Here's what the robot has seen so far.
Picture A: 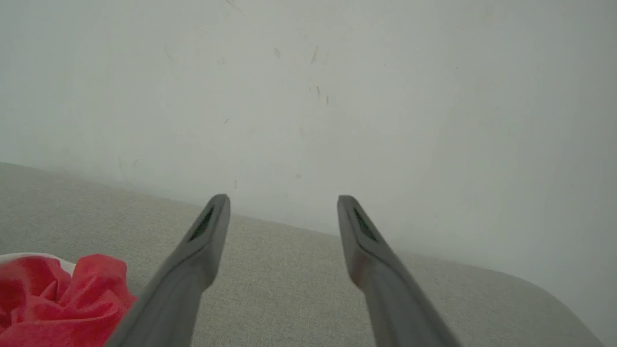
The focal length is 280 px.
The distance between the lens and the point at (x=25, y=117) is 0.591 m.
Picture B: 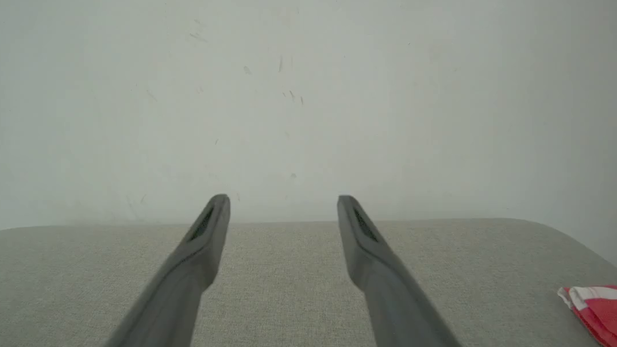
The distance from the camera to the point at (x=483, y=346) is 0.246 m.
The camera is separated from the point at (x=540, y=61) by 0.511 m.
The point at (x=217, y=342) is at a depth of 0.246 m.
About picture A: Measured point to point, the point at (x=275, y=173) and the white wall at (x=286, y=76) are 0.177 m apart.
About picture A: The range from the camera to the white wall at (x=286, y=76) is 0.503 m.
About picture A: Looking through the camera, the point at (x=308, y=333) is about 0.256 m away.
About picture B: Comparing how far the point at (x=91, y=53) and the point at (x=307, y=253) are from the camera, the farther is the point at (x=91, y=53).
